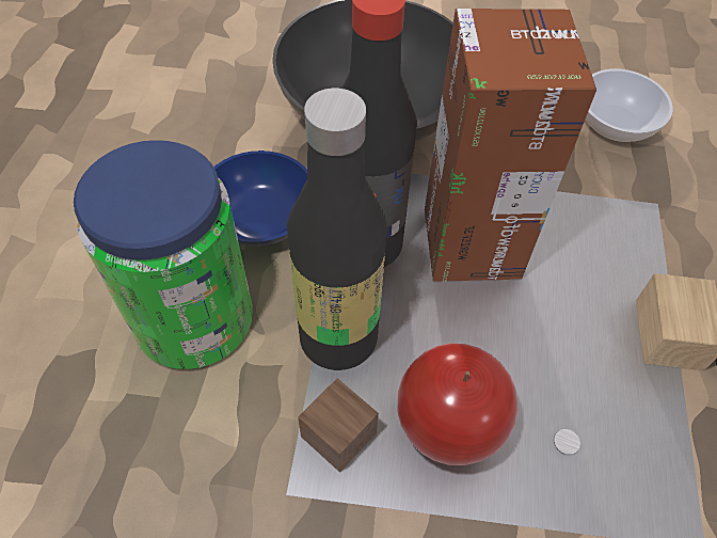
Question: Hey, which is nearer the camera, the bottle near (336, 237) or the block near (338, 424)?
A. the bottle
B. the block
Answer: A

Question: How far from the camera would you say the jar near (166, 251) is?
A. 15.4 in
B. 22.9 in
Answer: A

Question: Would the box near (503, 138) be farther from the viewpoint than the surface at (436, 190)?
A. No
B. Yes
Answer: A

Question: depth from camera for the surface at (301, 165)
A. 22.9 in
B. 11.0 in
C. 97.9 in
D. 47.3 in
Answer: A

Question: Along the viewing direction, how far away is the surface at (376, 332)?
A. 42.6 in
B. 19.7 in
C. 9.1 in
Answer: B

